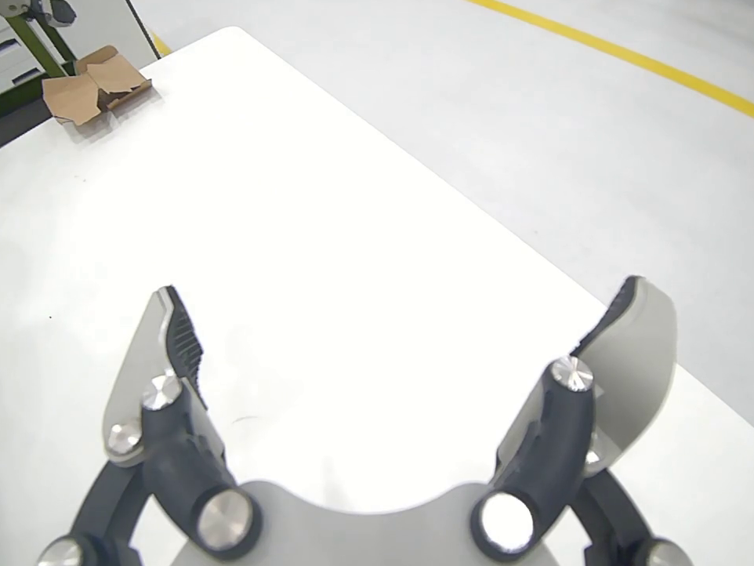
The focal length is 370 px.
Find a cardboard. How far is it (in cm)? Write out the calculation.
Pixel: (104, 81)
Endpoints: (49, 109), (130, 64)
Span in pixels = √((130 - 49)² + (109 - 64)²) = 93 px
Actual span ≈ 14.0 cm
Depth = focal length · actual span / span in pixels = 370 · 14.0 / 93 = 55.7 cm
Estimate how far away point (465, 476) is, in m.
0.260
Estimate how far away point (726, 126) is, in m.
1.260
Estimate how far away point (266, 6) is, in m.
1.774
